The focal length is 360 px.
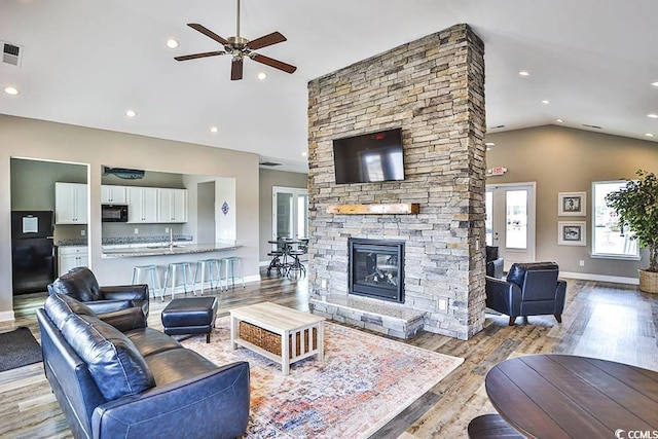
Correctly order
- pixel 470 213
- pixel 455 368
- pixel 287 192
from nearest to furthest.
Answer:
pixel 455 368
pixel 470 213
pixel 287 192

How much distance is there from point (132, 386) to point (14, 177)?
7088 millimetres

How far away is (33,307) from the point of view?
5.83 meters

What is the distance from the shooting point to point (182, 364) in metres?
2.51

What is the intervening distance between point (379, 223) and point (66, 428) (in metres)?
3.76

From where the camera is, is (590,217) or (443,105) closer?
(443,105)

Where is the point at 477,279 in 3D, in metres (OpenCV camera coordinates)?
(1.81, 0.73, 4.42)

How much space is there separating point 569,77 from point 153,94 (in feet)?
18.8

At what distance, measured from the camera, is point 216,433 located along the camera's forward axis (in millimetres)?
2041

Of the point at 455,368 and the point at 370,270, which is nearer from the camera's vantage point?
the point at 455,368

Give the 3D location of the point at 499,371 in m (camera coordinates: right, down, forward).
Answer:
(1.02, 0.91, 2.18)

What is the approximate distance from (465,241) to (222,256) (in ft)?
16.6

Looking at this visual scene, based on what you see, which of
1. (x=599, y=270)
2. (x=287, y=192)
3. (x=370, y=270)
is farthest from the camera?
(x=287, y=192)

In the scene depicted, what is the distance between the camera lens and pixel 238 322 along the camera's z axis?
13.0 feet

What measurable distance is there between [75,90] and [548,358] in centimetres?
598

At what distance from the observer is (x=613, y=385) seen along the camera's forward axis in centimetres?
199

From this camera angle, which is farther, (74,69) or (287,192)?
(287,192)

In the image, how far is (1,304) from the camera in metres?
5.09

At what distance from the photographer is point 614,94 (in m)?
5.02

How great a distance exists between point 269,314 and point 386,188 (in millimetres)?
2274

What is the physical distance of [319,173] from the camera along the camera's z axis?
569cm

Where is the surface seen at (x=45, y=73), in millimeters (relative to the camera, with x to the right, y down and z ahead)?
(-3452, -1779, 4426)

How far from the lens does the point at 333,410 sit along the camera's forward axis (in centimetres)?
268
